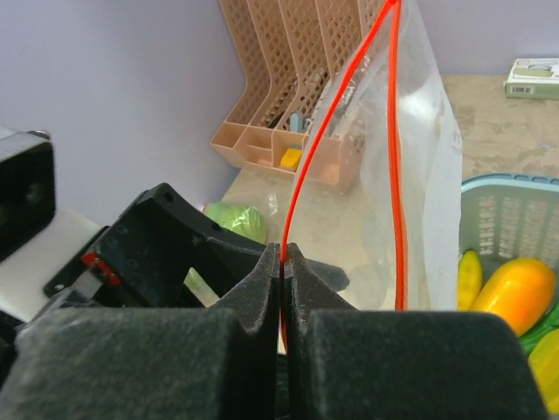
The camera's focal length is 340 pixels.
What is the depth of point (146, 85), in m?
0.649
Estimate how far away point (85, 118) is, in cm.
58.6
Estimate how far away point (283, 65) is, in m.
0.776
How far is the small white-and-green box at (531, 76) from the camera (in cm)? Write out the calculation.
Actual size: about 6.4 cm
Edges: (531, 59), (531, 98)
Size in the image = 98 - 59 = 39 px
Distance from the camera = focal length * actual size / size in the image = 340 * 6.4 / 39 = 55.8 cm
